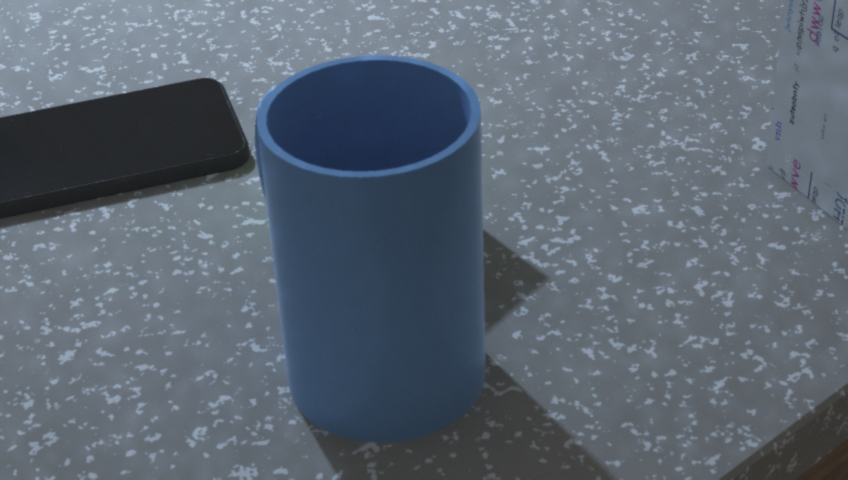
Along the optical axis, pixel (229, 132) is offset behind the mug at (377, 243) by 196 millimeters.
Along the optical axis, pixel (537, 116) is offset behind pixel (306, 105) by 173 millimeters.
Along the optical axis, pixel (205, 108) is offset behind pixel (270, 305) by 99 millimeters.
